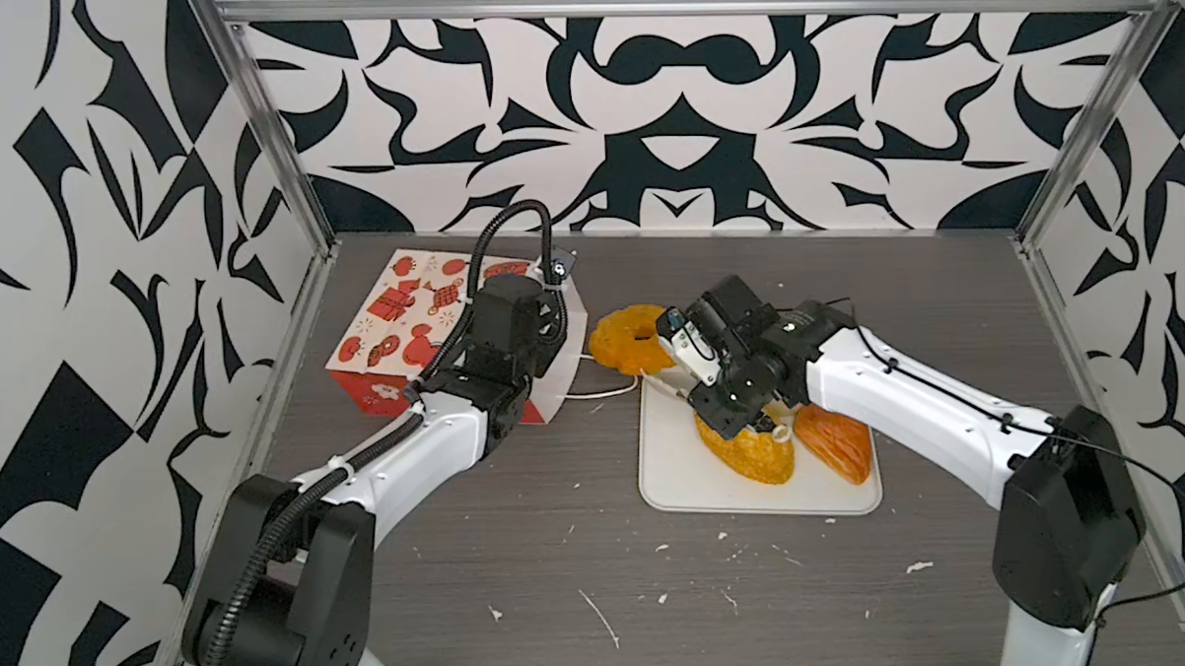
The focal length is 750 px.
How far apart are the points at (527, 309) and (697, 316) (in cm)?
16.2
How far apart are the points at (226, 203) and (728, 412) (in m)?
0.733
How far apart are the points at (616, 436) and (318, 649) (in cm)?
55.2
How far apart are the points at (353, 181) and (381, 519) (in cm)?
82.1
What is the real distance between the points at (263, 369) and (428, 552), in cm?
44.4
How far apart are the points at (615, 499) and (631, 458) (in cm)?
5.6
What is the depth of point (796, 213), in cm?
126.1
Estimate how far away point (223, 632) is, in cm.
39.3
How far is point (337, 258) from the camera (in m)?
1.218
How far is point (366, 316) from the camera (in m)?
0.984
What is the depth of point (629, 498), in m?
0.940
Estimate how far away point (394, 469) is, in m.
0.535
